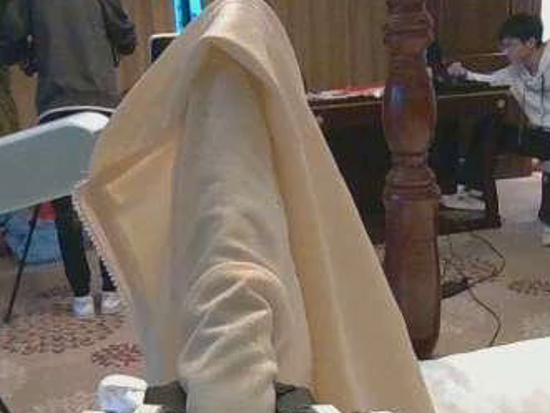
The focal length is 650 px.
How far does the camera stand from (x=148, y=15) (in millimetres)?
4850

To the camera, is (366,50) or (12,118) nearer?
(12,118)

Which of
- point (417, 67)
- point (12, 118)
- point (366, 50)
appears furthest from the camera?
point (366, 50)

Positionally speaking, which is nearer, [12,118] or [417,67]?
[417,67]

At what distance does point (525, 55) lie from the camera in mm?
3773

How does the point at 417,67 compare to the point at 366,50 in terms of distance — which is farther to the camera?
the point at 366,50

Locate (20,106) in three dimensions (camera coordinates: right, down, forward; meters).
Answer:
(-1.756, -0.694, 4.365)

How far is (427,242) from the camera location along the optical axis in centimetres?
107.9

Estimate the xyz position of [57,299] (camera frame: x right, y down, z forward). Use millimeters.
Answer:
(-1051, 449, 3022)

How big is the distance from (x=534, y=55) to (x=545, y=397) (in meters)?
3.312

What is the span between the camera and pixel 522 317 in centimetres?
267.1

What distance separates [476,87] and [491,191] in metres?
0.615

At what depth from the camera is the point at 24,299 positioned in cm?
303.5

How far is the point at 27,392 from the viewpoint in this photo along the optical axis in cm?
214.1

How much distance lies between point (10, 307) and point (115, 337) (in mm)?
660

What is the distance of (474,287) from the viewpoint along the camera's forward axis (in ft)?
9.912

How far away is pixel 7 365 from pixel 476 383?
6.545 ft

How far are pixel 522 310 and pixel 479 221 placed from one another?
126.8cm

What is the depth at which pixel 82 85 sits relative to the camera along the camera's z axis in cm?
265.5

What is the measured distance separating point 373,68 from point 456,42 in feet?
2.614

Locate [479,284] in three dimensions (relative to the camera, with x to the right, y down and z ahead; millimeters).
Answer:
(917, 360, 3066)

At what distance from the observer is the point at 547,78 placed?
3755 millimetres

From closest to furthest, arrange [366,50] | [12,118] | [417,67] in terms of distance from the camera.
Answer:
1. [417,67]
2. [12,118]
3. [366,50]
